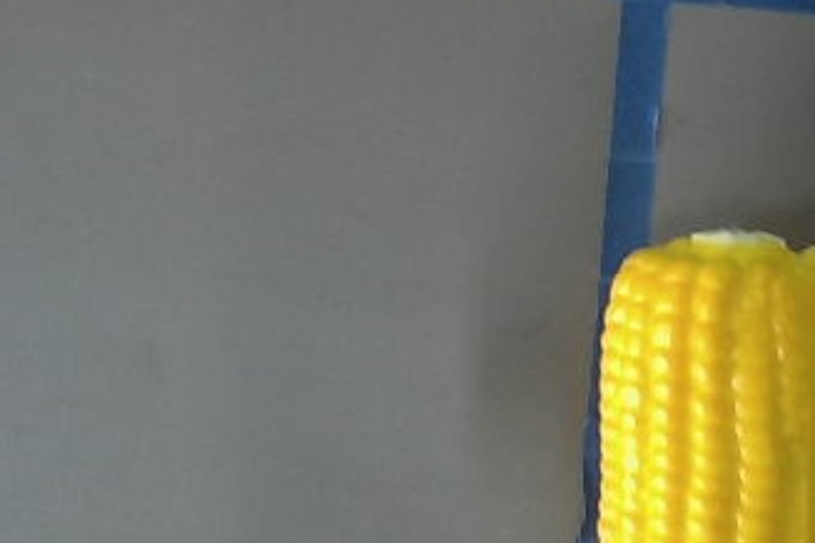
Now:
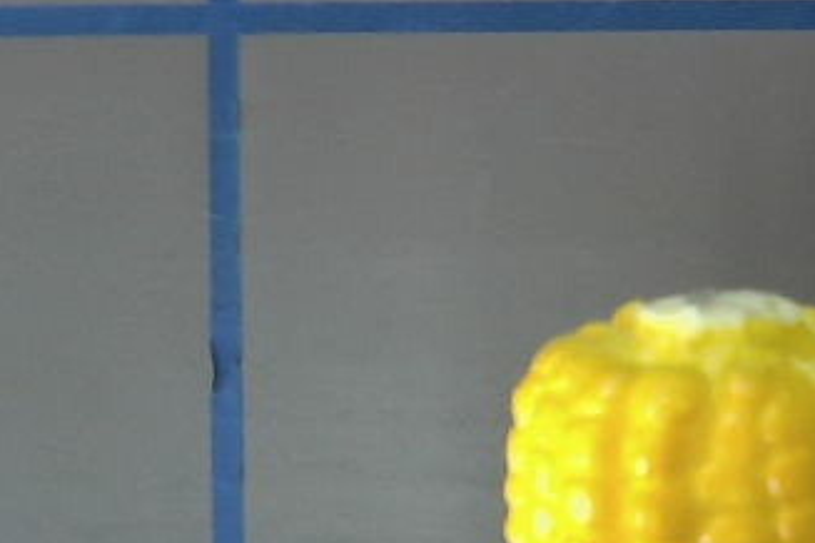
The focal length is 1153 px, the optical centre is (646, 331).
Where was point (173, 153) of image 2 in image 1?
[551, 170]
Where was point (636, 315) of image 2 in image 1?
moved
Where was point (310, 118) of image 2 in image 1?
[761, 136]
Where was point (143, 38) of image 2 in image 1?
out of view
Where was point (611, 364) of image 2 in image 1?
moved
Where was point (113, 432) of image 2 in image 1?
out of view
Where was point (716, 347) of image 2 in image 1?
moved
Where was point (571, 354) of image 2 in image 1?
moved
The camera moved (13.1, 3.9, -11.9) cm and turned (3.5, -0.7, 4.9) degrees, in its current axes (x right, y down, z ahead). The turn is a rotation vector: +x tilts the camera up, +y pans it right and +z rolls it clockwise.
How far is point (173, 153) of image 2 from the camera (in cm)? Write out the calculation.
Match in image 1: (551, 170)
Lens distortion: small
Corrected for the turn = (551, 170) rotated by (-3.5, 0.7, -4.9) degrees = (555, 249)
Parallax in x = 555 - 173 = 382 px
Pixels from centre = 555 - 646 = -91 px
Depth = (focal length * move right - pixels from centre * move ahead) / parallax = (1153 * 13.1 - (-91) * (-11.9)) / 382 = (15104.3 - 1082.9) / 382 = 14021.4 / 382 = 36.7 cm
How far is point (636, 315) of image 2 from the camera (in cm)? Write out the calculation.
Match in image 1: it moved, so can't triangulate
Depth by eye ≈ 13.1 cm
